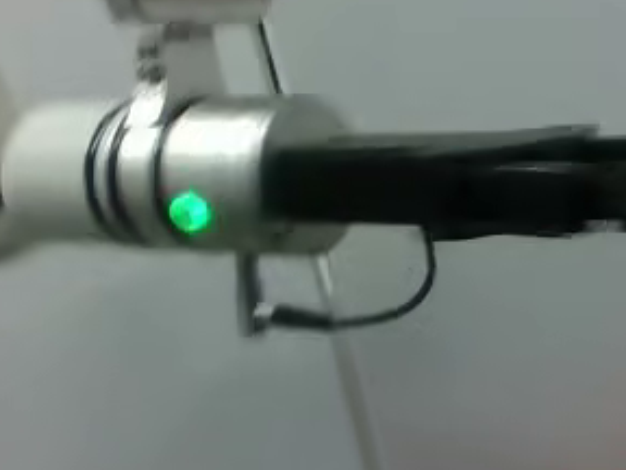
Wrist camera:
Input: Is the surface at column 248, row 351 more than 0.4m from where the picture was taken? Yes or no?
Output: yes
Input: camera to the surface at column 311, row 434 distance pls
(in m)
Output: 0.721m
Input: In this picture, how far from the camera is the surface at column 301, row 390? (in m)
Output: 0.726m
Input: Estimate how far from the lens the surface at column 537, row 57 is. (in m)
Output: 0.748m
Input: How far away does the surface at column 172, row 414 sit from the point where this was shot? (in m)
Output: 0.725m
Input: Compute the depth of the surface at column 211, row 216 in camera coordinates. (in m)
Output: 0.486m
